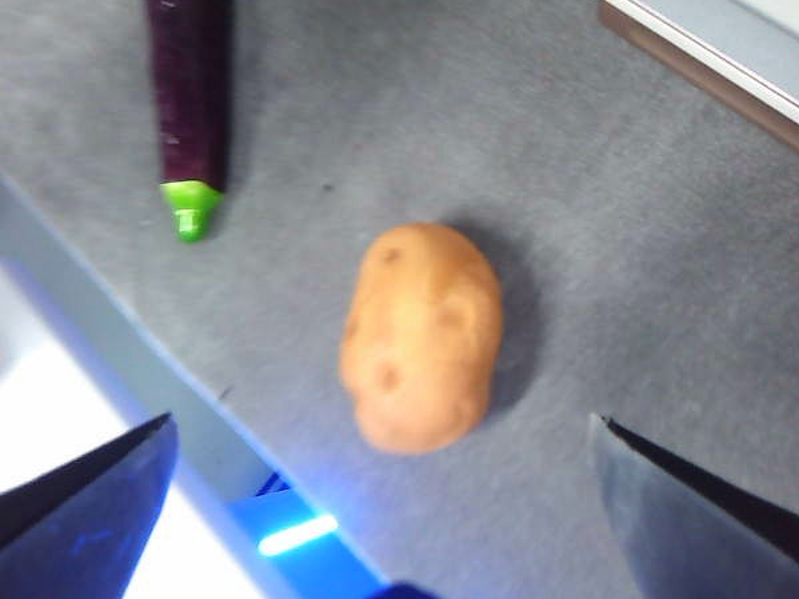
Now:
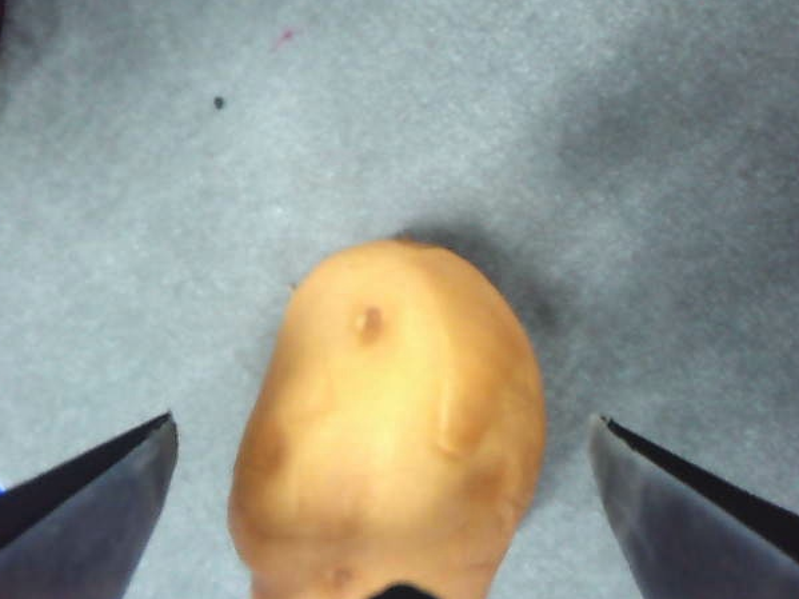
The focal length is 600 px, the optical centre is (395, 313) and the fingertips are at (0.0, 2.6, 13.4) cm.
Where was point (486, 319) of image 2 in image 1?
[450, 245]
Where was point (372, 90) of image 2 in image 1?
[402, 161]
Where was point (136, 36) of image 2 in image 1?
[287, 165]
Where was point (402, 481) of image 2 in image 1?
[407, 319]
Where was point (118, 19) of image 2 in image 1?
[278, 159]
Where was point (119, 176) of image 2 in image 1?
[283, 236]
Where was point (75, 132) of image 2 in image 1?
[262, 219]
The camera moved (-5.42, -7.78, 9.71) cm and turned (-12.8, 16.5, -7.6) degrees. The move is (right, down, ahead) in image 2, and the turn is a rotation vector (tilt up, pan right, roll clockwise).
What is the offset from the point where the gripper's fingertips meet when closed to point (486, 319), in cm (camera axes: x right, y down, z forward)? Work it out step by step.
Match in image 1: (450, 245)
Lens distortion: small
Without the rotation = (450, 245) rotated by (12.8, -16.5, 7.6) degrees = (292, 97)
Parallax in y = 97 - 319 = -222 px
Pixels from centre = 97 - 313 = -216 px
Depth = (focal length * move down - pixels from centre * move ahead) / parallax = (600 * (-7.78) - (-216) * 9.71) / (-222) = (-4668 - (-2097.36)) / (-222) = -2570.64 / (-222) = 11.6 cm
Right of the camera = (x - centre x) * depth / focal length = (486 - 395) * 11.6 / 600 = 1.8 cm
Down from the camera = (y - centre y) * depth / focal length = (319 - 313) * 11.6 / 600 = 0.1 cm
Offset = (right, down, depth) - fingertips = (1.8, 0.1, 11.6) - (0.0, 2.6, 13.4) = (1.8, -2.5, -1.8) cm
Is that point where the fingertips would close? no
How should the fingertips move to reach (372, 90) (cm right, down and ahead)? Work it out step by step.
Match in image 1: (402, 161)
Lens distortion: small
Without the rotation = (402, 161) rotated by (12.8, -16.5, 7.6) degrees = (250, -12)
Parallax in x = 250 - 372 = -122 px
Pixels from centre = 250 - 395 = -145 px
Depth = (focal length * move right - pixels from centre * move ahead) / parallax = (600 * (-5.42) - (-145) * 9.71) / (-122) = (-3252 - (-1407.95)) / (-122) = -1844.05 / (-122) = 15.1 cm
Right of the camera = (x - centre x) * depth / focal length = (372 - 395) * 15.1 / 600 = -0.6 cm
Down from the camera = (y - centre y) * depth / focal length = (90 - 313) * 15.1 / 600 = -5.6 cm
Offset = (right, down, depth) - fingertips = (-0.6, -5.6, 15.1) - (0.0, 2.6, 13.4) = (-0.6, -8.2, 1.7) cm
Is that point where the fingertips would close? no
